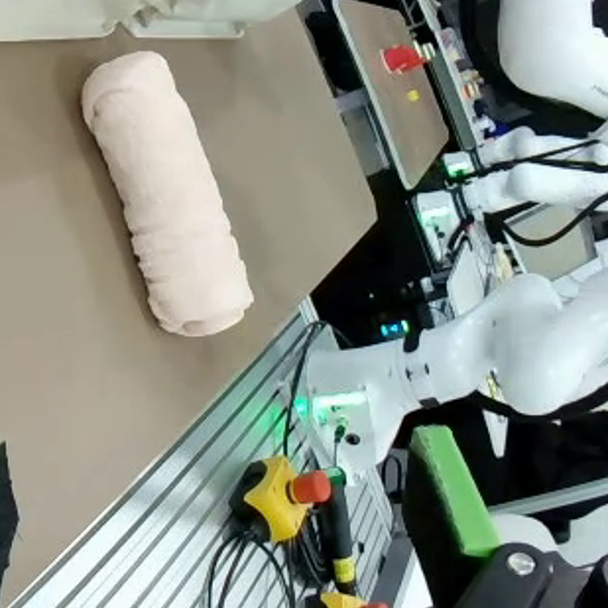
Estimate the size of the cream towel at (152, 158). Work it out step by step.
Physical span ≈ 21.3 cm
Endpoints: (118, 58), (213, 331)
Span in pixels = √((213 - 118)² + (331 - 58)²) = 289 px
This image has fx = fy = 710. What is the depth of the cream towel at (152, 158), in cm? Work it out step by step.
Depth = focal length × physical span / span in pixels = 710 × 21.3 / 289 = 52.3 cm
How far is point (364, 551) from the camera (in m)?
1.071
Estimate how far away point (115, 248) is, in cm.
52.7
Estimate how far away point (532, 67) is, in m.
0.619
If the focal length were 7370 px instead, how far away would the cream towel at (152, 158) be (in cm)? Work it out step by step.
Depth = focal length × physical span / span in pixels = 7370 × 21.3 / 289 = 543.2 cm
